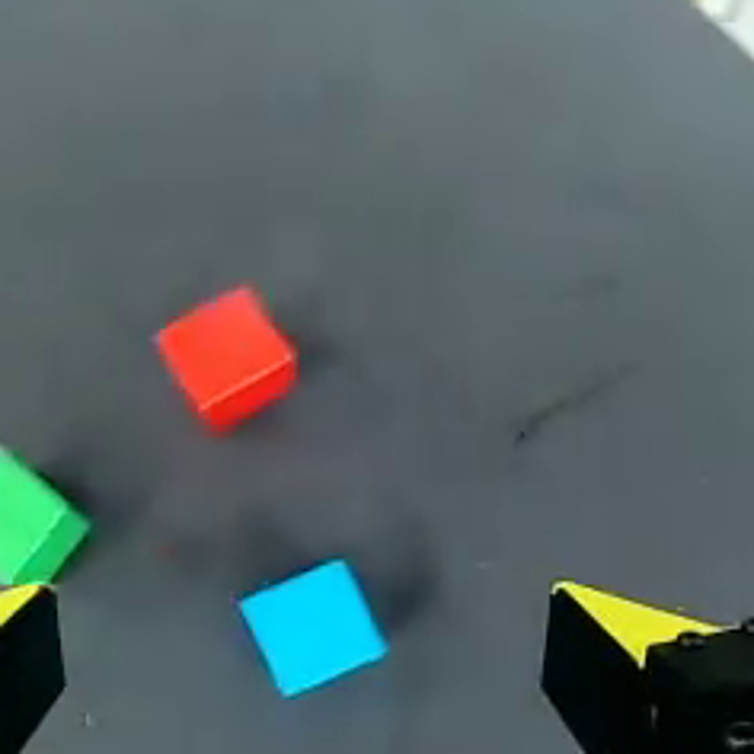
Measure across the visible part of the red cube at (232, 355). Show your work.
Real size ≈ 3.3 cm
Endpoints: (182, 388), (273, 330)
Apparent size = √((273 − 182)² + (388 − 330)²) = 108 px
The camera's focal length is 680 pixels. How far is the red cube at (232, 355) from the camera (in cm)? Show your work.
Depth = focal length × real size / apparent size = 680 × 3.3 / 108 = 20.8 cm
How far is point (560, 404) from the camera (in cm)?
24.1
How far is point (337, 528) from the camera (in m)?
0.214
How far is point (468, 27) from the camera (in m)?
0.326
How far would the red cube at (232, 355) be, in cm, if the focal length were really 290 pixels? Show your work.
Depth = focal length × real size / apparent size = 290 × 3.3 / 108 = 8.9 cm
